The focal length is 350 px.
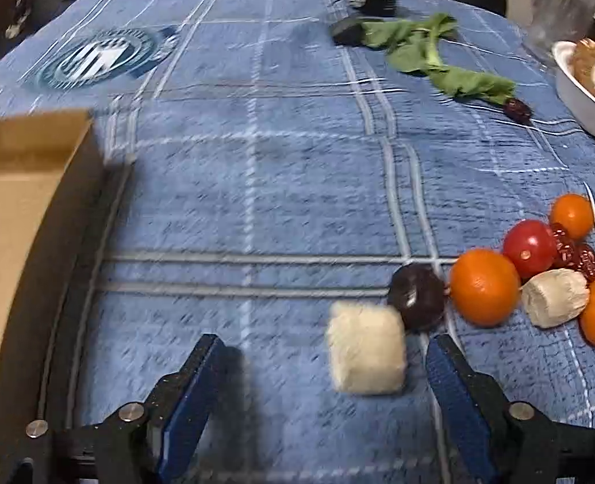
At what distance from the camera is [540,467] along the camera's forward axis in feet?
0.158

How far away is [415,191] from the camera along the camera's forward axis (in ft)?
0.586

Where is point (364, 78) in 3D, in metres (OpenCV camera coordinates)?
(0.049, -0.123, 0.243)

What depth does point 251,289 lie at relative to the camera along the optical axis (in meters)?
0.143

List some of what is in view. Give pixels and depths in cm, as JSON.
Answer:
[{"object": "red tomato", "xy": [530, 247], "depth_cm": 14.0}, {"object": "dark fruit", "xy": [418, 297], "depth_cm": 12.8}]

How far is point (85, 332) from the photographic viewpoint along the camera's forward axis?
12.4cm

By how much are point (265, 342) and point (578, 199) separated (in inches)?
7.69

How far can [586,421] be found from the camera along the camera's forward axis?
0.357 ft

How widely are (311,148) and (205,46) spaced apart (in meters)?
0.175

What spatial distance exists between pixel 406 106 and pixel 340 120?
0.172 feet

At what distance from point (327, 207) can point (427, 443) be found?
0.115 meters

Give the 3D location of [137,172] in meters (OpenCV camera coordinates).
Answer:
(-0.087, -0.037, 0.175)

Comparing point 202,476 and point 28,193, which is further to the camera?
point 28,193

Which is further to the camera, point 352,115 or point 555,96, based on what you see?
point 555,96

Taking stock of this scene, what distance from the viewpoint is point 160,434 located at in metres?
0.068

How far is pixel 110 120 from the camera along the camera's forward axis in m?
0.179

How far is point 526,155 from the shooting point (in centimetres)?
20.0

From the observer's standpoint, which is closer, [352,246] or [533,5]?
[352,246]
